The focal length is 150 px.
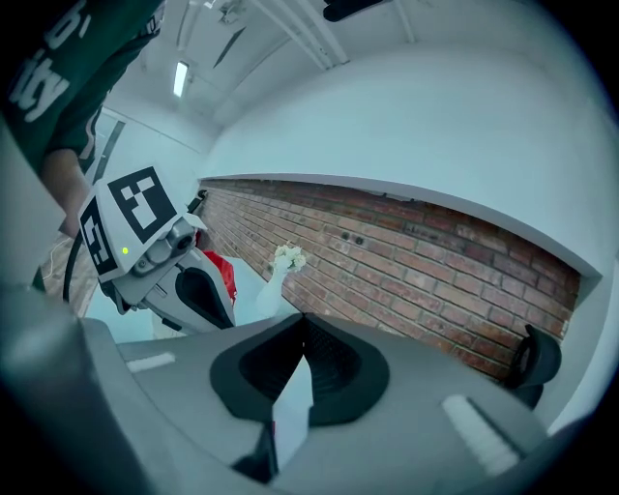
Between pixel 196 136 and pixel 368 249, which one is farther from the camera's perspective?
pixel 196 136

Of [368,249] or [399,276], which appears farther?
[368,249]

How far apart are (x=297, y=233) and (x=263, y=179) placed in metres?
0.64

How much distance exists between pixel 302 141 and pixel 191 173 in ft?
12.26

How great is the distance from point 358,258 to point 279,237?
53.1 cm

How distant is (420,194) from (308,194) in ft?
1.98

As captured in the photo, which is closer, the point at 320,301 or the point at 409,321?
the point at 409,321

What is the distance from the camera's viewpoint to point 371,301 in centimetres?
54.3

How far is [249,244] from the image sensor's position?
1.13 meters

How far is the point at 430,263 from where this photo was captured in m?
0.45

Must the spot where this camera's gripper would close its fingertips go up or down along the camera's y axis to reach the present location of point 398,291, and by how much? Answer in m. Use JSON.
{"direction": "down", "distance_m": 0.130}

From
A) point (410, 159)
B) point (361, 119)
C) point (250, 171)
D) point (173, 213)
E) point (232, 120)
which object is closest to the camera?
point (173, 213)

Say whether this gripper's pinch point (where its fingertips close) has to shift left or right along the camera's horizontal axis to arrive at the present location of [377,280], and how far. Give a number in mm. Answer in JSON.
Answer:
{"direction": "right", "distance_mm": 292}

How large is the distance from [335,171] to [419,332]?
0.74m

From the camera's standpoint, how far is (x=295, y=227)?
2.870 ft

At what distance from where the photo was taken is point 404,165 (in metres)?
0.44

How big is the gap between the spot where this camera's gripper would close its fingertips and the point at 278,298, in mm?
532

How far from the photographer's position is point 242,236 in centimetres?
122.3

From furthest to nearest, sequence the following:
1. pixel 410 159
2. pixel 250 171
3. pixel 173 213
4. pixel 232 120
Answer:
pixel 232 120 → pixel 250 171 → pixel 410 159 → pixel 173 213

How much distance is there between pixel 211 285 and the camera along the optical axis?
0.16 meters

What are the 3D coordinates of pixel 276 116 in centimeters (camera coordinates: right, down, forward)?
(-31.4, -128.1, 118.3)

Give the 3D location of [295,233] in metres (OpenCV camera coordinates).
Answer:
(-0.071, -0.061, 0.864)

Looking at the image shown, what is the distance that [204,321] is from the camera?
0.12 metres

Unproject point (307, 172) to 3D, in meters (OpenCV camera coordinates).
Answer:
(-0.002, -0.376, 0.728)

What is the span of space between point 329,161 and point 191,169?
13.246 ft

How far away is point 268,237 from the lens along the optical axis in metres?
1.00

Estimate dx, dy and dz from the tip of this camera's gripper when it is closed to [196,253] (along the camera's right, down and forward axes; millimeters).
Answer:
(-126, -41, 46)
